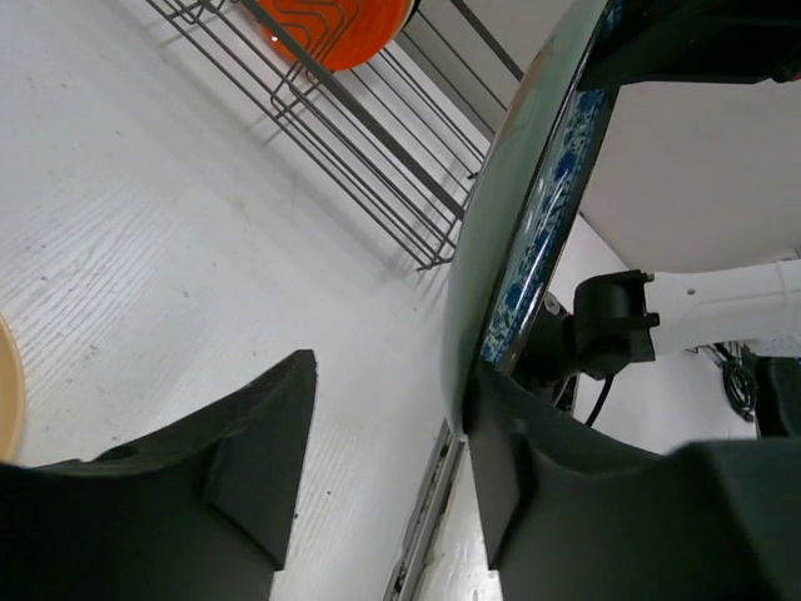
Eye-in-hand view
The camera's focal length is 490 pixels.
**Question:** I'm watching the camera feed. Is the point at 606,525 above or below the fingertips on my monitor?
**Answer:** below

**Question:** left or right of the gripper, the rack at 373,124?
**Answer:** left

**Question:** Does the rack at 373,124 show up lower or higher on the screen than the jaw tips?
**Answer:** higher

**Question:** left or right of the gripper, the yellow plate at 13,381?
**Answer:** left

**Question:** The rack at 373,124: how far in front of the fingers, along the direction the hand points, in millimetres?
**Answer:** about 245 millimetres

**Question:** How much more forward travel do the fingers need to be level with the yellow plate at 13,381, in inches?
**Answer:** about 1.8 inches

